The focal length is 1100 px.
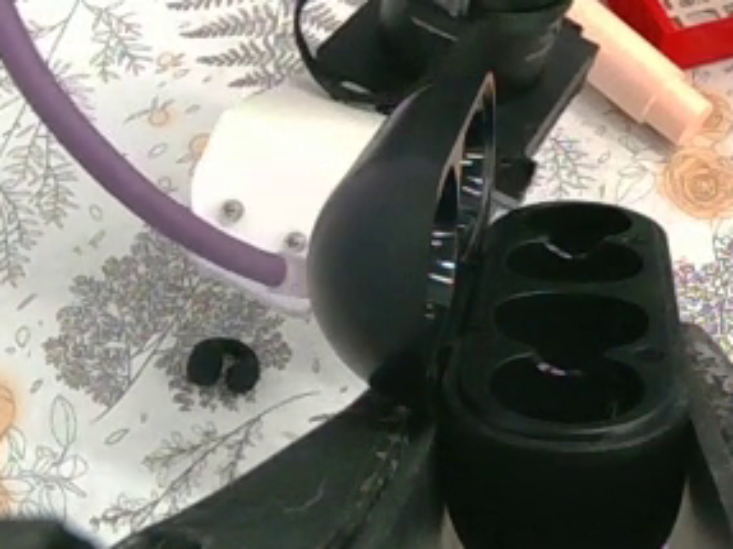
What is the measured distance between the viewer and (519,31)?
1.066ft

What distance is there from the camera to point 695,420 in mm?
100

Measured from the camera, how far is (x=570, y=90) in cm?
36.4

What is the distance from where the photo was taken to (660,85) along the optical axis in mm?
480

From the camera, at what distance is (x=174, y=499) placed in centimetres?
41.6

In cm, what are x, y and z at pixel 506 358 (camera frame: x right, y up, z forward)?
(1.5, -0.8, 11.2)

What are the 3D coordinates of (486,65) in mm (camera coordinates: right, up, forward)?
(37, 64, 333)

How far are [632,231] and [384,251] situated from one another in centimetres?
4.2

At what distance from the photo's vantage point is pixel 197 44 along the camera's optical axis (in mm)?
526

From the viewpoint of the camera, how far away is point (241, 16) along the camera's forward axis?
1.756ft

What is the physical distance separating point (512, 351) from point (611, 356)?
0.011 meters

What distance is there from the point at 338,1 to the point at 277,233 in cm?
25.6

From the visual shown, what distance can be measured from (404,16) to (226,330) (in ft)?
0.546

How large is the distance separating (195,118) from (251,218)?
20.5 cm

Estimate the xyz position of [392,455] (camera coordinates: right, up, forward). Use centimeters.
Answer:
(0.3, -1.5, 9.7)

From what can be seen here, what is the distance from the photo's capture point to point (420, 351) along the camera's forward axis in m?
0.106

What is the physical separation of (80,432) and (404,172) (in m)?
0.339

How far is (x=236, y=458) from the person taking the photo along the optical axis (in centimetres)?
42.4
